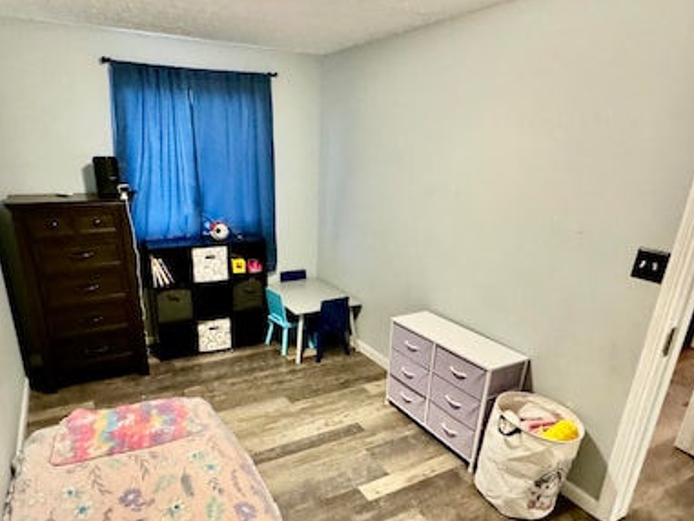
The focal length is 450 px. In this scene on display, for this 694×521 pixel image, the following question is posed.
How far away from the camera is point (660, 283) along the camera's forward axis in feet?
6.15

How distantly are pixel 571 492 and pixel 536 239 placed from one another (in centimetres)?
127

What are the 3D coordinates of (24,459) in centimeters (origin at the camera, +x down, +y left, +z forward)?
(91, 147, 187)

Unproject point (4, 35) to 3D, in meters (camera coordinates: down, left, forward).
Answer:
(-1.37, 2.15, 2.90)

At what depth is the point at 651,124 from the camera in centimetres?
192

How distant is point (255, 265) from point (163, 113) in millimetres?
1285

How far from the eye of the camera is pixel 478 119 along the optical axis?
263 cm

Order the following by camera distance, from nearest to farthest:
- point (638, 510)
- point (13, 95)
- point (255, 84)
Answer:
point (638, 510)
point (13, 95)
point (255, 84)

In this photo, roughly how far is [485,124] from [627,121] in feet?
2.42

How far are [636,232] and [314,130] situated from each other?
2.77 m

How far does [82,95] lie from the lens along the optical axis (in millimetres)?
3163

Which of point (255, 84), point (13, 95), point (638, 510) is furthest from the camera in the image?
point (255, 84)

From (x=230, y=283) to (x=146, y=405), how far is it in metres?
1.45

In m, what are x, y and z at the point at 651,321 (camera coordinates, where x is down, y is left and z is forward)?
(0.27, -1.22, 1.90)

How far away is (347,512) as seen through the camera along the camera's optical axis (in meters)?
2.03

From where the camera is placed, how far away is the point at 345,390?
3135 mm

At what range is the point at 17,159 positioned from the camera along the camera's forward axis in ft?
9.92

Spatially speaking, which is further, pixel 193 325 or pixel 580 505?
pixel 193 325

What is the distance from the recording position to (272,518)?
1666 millimetres

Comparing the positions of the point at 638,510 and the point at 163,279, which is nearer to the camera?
the point at 638,510

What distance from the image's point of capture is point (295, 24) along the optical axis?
2880 millimetres

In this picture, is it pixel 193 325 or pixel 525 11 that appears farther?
pixel 193 325

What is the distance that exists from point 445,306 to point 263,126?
2080 mm
